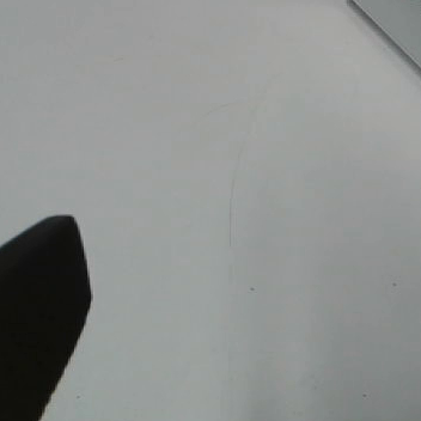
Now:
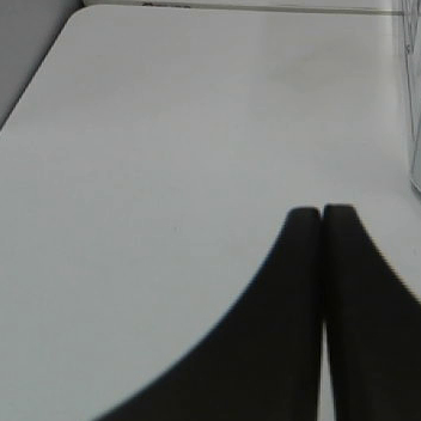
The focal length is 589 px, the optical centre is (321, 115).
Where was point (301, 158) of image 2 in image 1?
out of view
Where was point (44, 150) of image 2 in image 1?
out of view
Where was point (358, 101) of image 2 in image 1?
out of view
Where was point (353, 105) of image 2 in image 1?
out of view
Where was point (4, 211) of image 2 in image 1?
[8, 30]
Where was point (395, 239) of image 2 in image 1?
[331, 36]
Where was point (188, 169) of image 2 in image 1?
out of view
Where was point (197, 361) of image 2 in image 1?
on the gripper
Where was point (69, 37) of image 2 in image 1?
out of view
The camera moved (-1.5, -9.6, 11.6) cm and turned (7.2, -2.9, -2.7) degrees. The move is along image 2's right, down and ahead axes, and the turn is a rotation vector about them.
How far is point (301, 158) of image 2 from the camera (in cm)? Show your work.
Same point in image 1: out of view, so can't triangulate
Depth by eye: about 50.2 cm
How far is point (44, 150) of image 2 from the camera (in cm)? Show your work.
Same point in image 1: out of view, so can't triangulate
Depth by eye: about 51.5 cm
